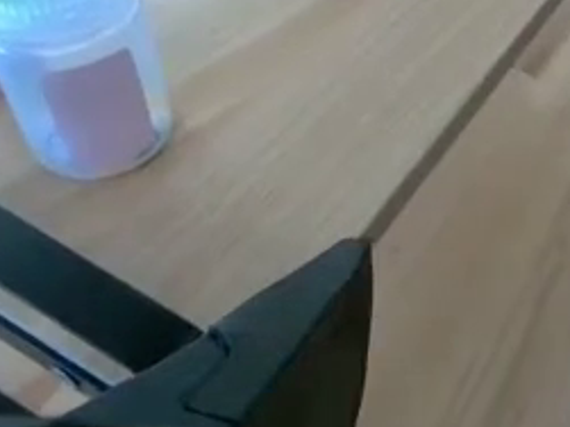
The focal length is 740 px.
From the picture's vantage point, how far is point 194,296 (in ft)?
0.56

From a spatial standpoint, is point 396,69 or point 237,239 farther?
point 396,69

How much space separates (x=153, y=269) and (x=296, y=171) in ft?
0.13

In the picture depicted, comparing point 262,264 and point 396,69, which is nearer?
point 262,264

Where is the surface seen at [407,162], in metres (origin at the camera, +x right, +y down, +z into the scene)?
(0.031, -0.013, 0.186)

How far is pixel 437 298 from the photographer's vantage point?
0.33m

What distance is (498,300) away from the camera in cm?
32.3

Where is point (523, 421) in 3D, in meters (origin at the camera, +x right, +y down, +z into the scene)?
(0.095, 0.084, 0.289)

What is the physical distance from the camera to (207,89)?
8.21 inches

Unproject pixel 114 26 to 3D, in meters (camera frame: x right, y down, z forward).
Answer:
(-0.035, -0.040, 0.166)

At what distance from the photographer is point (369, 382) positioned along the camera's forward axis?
1.010 ft

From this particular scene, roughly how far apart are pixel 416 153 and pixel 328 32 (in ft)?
0.18

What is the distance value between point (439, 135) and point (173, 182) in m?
0.07

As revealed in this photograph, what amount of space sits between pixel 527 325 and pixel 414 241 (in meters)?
0.07

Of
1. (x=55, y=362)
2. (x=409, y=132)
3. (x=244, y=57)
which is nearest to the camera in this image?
(x=55, y=362)

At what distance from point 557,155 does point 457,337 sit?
0.12m

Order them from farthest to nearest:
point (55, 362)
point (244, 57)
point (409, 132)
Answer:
point (244, 57)
point (409, 132)
point (55, 362)

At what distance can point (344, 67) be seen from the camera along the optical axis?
210 millimetres

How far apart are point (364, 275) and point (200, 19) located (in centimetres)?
15.0

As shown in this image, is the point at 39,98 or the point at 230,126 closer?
the point at 39,98

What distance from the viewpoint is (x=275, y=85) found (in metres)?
0.21

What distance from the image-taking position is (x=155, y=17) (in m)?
0.23

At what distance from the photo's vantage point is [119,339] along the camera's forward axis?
0.16 m
